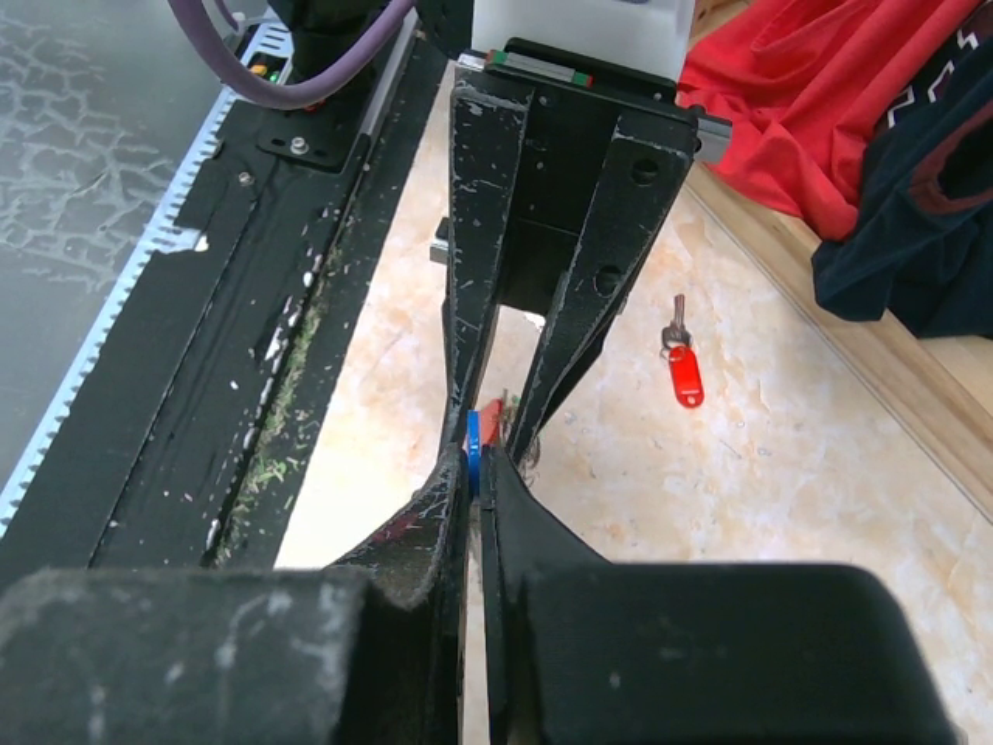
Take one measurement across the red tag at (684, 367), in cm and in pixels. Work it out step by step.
Real size ≈ 4.6 cm
Edge pixels: (680, 347), (692, 406)
Apparent size = √((692 − 680)² + (406 − 347)²) = 60 px
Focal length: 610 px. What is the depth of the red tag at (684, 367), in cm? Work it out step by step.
Distance = focal length × real size / apparent size = 610 × 4.6 / 60 = 46.8 cm
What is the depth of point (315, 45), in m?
0.472
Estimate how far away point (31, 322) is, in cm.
40.5
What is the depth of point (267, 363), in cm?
42.1
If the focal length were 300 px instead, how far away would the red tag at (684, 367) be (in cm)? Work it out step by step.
Distance = focal length × real size / apparent size = 300 × 4.6 / 60 = 23.0 cm
